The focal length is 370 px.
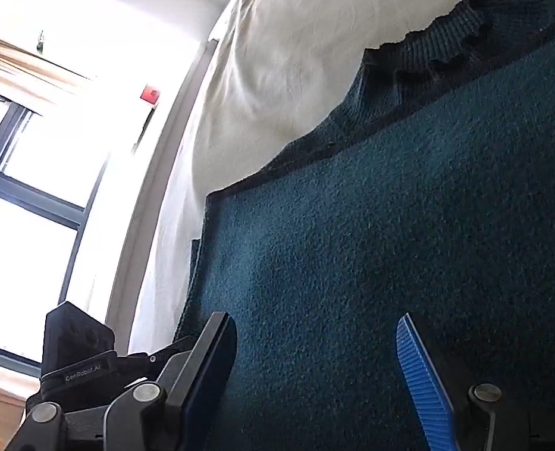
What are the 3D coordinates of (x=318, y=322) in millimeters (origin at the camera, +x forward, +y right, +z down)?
(177, 20, 48)

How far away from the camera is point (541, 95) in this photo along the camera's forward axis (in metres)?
0.117

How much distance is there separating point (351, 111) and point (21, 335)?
2.344 meters

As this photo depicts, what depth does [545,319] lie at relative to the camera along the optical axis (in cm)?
9.0

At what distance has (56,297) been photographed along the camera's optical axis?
1.954 metres

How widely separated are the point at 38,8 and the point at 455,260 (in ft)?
7.732

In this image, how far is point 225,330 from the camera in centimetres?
11.2

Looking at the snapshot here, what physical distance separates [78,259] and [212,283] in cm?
201.8

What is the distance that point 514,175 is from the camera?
4.63 inches

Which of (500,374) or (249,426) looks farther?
(249,426)

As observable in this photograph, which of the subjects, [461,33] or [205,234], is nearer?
[461,33]

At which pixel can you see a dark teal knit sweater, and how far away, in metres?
[535, 225], 0.104 metres

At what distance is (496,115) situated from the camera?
0.133 meters

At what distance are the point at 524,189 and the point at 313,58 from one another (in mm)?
254

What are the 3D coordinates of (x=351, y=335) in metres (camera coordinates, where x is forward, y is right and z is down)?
(0.157, 0.032, 0.049)

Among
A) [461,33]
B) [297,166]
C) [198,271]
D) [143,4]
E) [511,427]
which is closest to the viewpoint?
[511,427]

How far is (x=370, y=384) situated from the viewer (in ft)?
0.458

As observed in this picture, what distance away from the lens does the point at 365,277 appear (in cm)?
16.4
